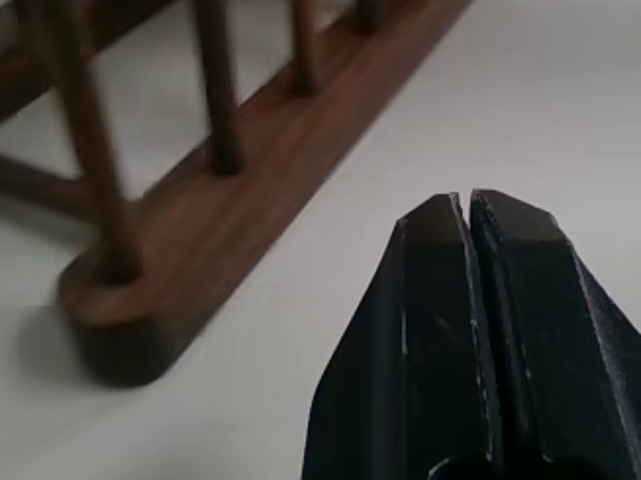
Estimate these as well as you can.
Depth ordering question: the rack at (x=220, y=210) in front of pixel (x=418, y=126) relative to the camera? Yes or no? Yes.
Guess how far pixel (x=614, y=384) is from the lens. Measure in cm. 6.4 centimetres.
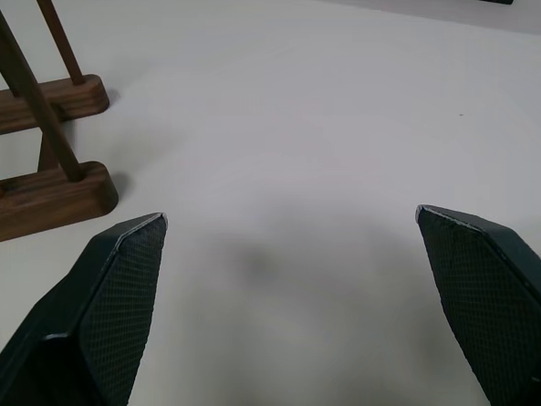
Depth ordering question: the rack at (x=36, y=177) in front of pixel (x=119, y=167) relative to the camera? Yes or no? Yes.
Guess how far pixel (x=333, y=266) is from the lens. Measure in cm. 15.0 centimetres.
